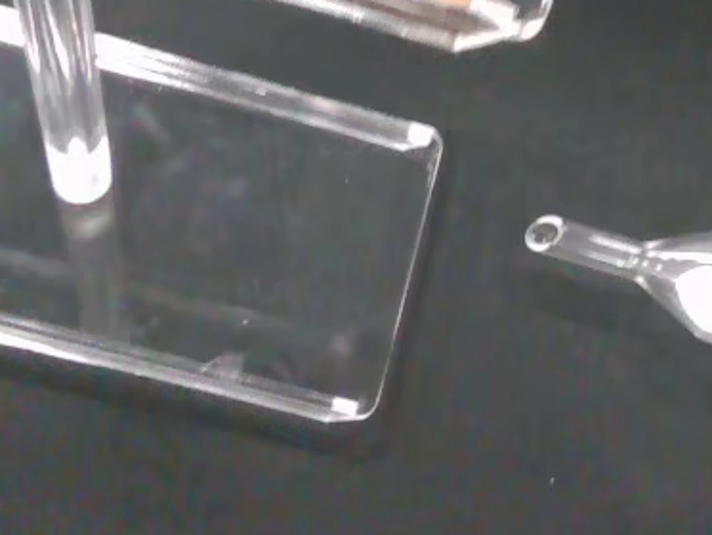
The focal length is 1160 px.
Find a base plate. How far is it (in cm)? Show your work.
Position in the image: (243, 268)
Opposite edges: (86, 365), (168, 56)
Span in the image = √((168 - 86)² + (365 - 56)²) = 320 px
True span ≈ 9.8 cm
Distance from the camera = focal length × true span / span in the image = 1160 × 9.8 / 320 = 35.5 cm
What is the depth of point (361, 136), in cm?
36.9
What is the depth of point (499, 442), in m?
0.333
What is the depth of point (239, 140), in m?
0.359
